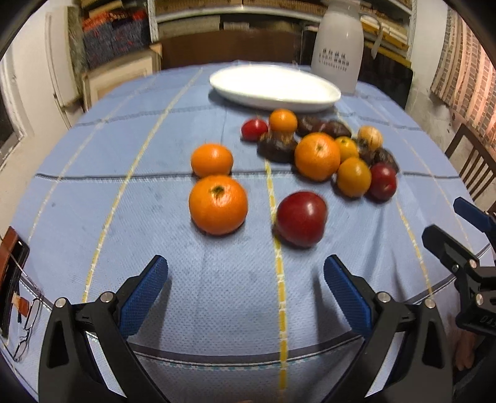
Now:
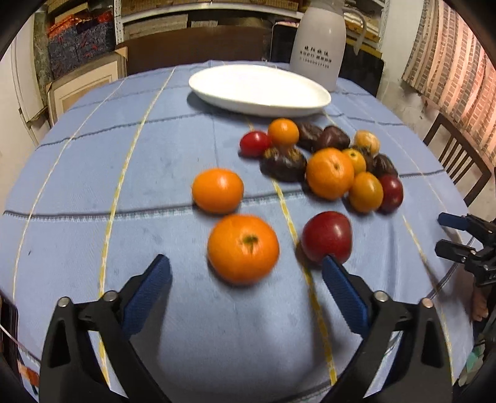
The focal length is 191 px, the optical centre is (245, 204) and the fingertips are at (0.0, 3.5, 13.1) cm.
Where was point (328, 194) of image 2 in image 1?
[312, 174]
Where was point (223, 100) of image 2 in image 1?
[237, 95]
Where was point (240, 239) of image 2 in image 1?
[210, 189]
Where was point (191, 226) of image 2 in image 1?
[186, 189]
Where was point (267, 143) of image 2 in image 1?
[264, 129]
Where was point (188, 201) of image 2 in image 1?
[189, 171]
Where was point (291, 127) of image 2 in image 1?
[290, 117]
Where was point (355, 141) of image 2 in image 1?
[358, 135]
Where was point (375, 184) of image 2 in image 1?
[362, 168]
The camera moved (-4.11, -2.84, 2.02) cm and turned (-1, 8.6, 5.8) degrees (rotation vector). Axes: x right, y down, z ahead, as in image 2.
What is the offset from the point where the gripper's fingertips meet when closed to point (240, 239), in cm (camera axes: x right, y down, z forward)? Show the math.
In image 1: (210, 189)
Lens distortion: small
Without the rotation = (210, 189) rotated by (1, -8.6, -5.8) degrees = (178, 190)
Disparity in x = 178 − 240 = -62 px
Pixels from centre = 178 − 245 = -67 px
Depth = (focal length × move right − pixels from centre × move ahead) ÷ disparity = (191 × (-4.11) − (-67) × 2.02) ÷ (-62) = (-785.01 − (-135.34)) ÷ (-62) = -649.67 ÷ (-62) = 10.5 cm
Right of the camera = (x − centre x) × depth ÷ focal length = (240 − 245) × 10.5 ÷ 191 = -0.3 cm
Down from the camera = (y − centre y) × depth ÷ focal length = (239 − 204) × 10.5 ÷ 191 = 1.9 cm
From the fingertips = (right, down, depth) − fingertips = (-0.3, 1.9, 10.5) − (0.0, 3.5, 13.1) = (-0.3, -1.6, -2.6) cm
Between the fingers? no
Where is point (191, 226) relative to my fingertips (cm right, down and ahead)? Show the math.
In image 1: (186, 189)
Lens distortion: small
Without the rotation = (186, 189) rotated by (1, -8.6, -5.8) degrees = (151, 193)
Disparity in x = 151 − 191 = -40 px
Pixels from centre = 151 − 245 = -94 px
Depth = (focal length × move right − pixels from centre × move ahead) ÷ disparity = (191 × (-4.11) − (-94) × 2.02) ÷ (-40) = (-785.01 − (-189.88)) ÷ (-40) = -595.13 ÷ (-40) = 14.9 cm
Right of the camera = (x − centre x) × depth ÷ focal length = (191 − 245) × 14.9 ÷ 191 = -4.2 cm
Down from the camera = (y − centre y) × depth ÷ focal length = (226 − 204) × 14.9 ÷ 191 = 1.7 cm
From the fingertips = (right, down, depth) − fingertips = (-4.2, 1.7, 14.9) − (0.0, 3.5, 13.1) = (-4.2, -1.8, 1.8) cm
Between the fingers? no
